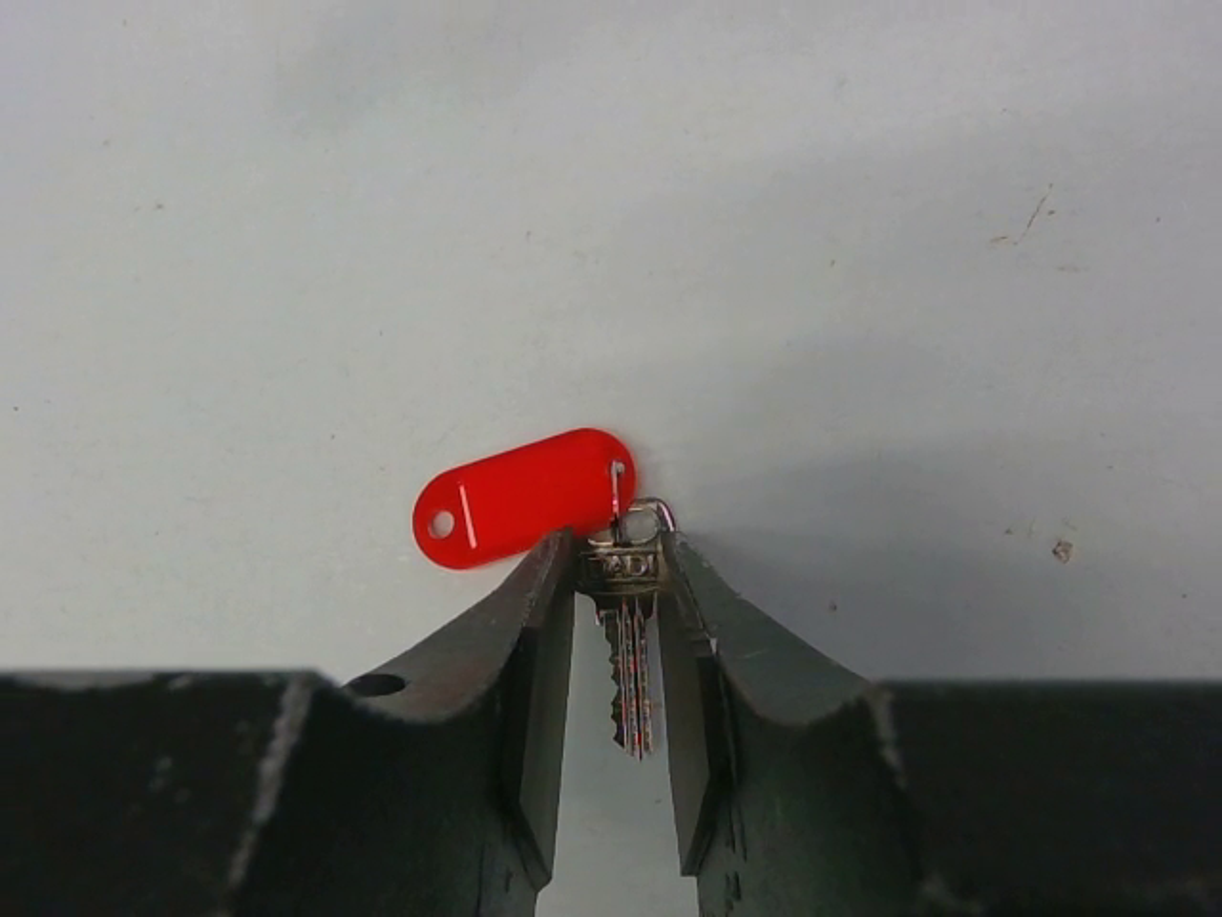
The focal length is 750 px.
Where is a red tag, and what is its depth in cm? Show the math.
Location: (485, 511)
Edges: (415, 529), (632, 467)
Size in pixels = √((632 - 415)² + (529 - 467)²) = 226 px
Actual size ≈ 4.8 cm
Distance from the camera = focal length × actual size / size in pixels = 750 × 4.8 / 226 = 15.9 cm
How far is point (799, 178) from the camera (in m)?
0.16
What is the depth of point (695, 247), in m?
0.16
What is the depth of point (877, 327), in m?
0.16
